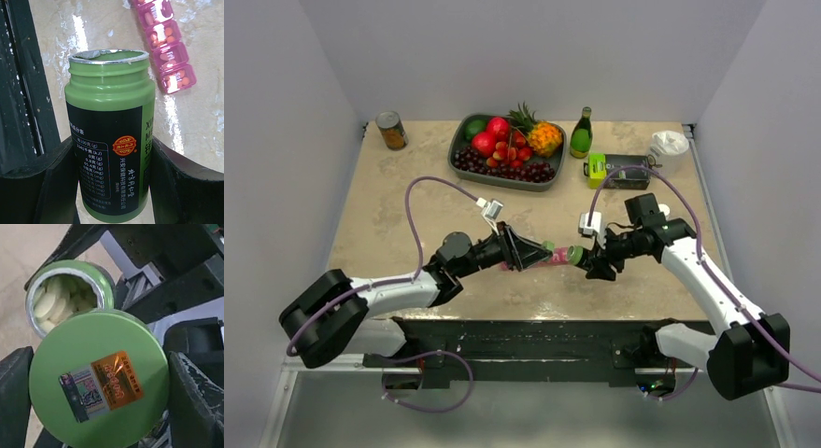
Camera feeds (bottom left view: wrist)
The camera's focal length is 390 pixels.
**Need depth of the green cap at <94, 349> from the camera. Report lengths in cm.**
13.7 centimeters

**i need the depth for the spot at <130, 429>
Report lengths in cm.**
14.1 centimeters

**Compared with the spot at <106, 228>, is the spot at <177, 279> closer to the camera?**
yes

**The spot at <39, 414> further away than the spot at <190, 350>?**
no

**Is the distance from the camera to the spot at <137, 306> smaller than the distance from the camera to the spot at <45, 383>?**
no

